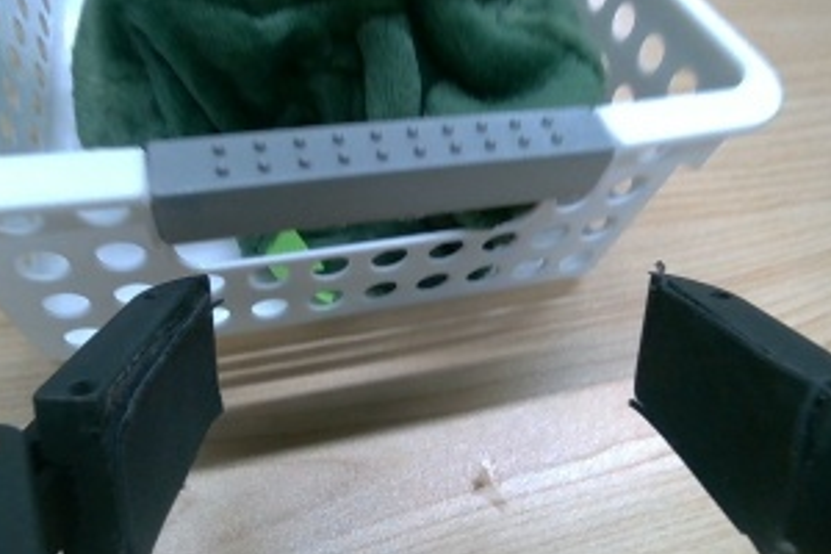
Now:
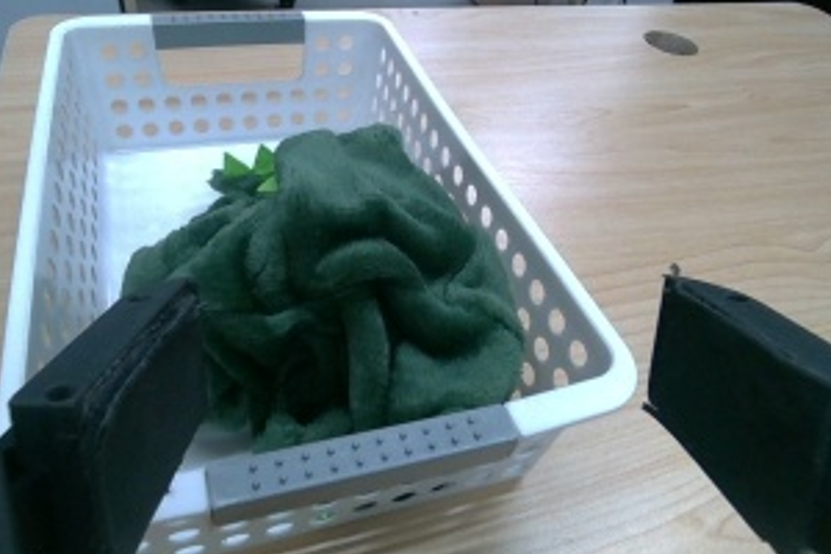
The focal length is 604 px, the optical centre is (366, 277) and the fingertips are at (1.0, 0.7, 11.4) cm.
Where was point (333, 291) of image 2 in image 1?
out of view
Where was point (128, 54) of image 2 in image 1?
out of view
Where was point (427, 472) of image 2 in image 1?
[483, 194]
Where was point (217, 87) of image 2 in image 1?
out of view
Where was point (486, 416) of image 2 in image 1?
[569, 118]
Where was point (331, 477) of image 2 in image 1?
[340, 171]
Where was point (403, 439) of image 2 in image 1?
[447, 133]
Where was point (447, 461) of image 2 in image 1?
[512, 170]
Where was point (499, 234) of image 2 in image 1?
out of view
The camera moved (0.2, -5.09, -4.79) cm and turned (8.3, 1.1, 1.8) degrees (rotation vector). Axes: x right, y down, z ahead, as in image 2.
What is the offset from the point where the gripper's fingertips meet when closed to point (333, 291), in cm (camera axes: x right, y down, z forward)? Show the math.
In image 1: out of view, so can't triangulate
Depth by eye: about 19.3 cm
Right of the camera = (x - centre x) * depth / focal length = (333 - 366) * 19.3 / 604 = -1.1 cm
Down from the camera = (y - centre y) * depth / focal length = (291 - 277) * 19.3 / 604 = 0.4 cm
Offset = (right, down, depth) - fingertips = (-1.1, 0.4, 19.3) - (1.0, 0.7, 11.4) = (-2.1, -0.3, 7.9) cm
Between the fingers? no
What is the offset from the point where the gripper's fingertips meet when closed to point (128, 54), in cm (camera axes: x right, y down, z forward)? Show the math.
In image 1: out of view, so can't triangulate
Depth by eye: about 30.8 cm
Right of the camera = (x - centre x) * depth / focal length = (128 - 366) * 30.8 / 604 = -12.1 cm
Down from the camera = (y - centre y) * depth / focal length = (54 - 277) * 30.8 / 604 = -11.4 cm
Offset = (right, down, depth) - fingertips = (-12.1, -11.4, 30.8) - (1.0, 0.7, 11.4) = (-13.1, -12.1, 19.4) cm
Between the fingers? no
